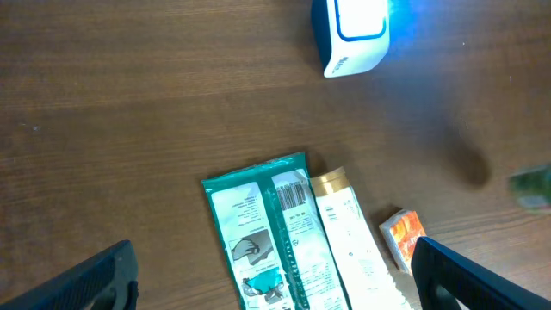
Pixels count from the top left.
(1) Could you work out how far sideways the hand has to go to line up with the barcode at (291, 195)?
Solution: right by 1.9 cm
(2) what's the in-plane offset to the pale green packet at (280, 263) from the tool tip's line
Solution: right by 0.4 cm / down by 20.3 cm
(3) If we only count the gripper's forward direction, how far is the pale green packet at (280, 263) from the fingertips?
Solution: 18.5 cm
